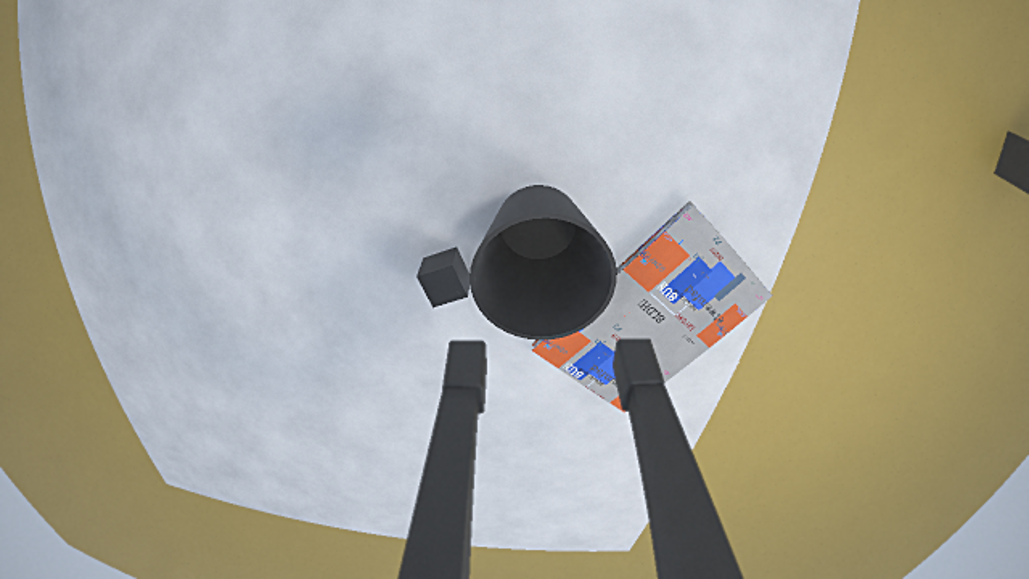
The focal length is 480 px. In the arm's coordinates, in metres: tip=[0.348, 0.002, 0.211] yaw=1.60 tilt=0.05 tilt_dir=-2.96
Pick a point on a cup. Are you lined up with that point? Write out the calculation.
Cup: pixel (542, 267)
Spot straight below the gripper: (530, 142)
Error right in the image ≈ 0.009 m
Error up in the image ≈ -0.092 m
Image right, in the arm's axes = (cos(yaw), sin(yaw)) = (cos(1.60), sin(1.60)) = (-0.029, 1.000)
Image up, in the arm's axes = (-sin(yaw), cos(yaw)) = (-1.000, -0.029)
Move = error right × image right + error up × image up = 0.009 × (-0.029, 1.000) + (-0.092) × (-1.000, -0.029) = (0.092, 0.012) m
Goal = tip + move = (0.348, 0.002) + (0.092, 0.012) = (0.440, 0.014) m
Distance to move = √(0.092² + 0.012²) = 0.093 m
Lined up (within 0.02 m)? 0.093 ≥ 0.02, so no
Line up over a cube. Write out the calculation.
Cube: pixel (444, 277)
Spot straight below the gripper: (530, 142)
Error right in the image ≈ -0.063 m
Error up in the image ≈ -0.092 m
Image right, in the arm's axes = (cos(yaw), sin(yaw)) = (cos(1.60), sin(1.60)) = (-0.029, 1.000)
Image up, in the arm's axes = (-sin(yaw), cos(yaw)) = (-1.000, -0.029)
Move = error right × image right + error up × image up = -0.063 × (-0.029, 1.000) + (-0.092) × (-1.000, -0.029) = (0.094, -0.060) m
Goal = tip + move = (0.348, 0.002) + (0.094, -0.060) = (0.442, -0.058) m
Distance to move = √(0.094² + (-0.060)²) = 0.112 m
Lined up to begin with (within 0.02 m)? 0.112 ≥ 0.02, so no
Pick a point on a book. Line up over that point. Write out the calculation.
Book: pixel (664, 304)
Spot straight below the gripper: (530, 142)
Error right in the image ≈ 0.112 m
Error up in the image ≈ -0.130 m
Image right, in the arm's axes = (cos(yaw), sin(yaw)) = (cos(1.60), sin(1.60)) = (-0.029, 1.000)
Image up, in the arm's axes = (-sin(yaw), cos(yaw)) = (-1.000, -0.029)
Move = error right × image right + error up × image up = 0.112 × (-0.029, 1.000) + (-0.130) × (-1.000, -0.029) = (0.127, 0.116) m
Goal = tip + move = (0.348, 0.002) + (0.127, 0.116) = (0.475, 0.118) m
Distance to move = √(0.127² + 0.116²) = 0.172 m
Lined up to begin with (within 0.02 m)? 0.172 ≥ 0.02, so no
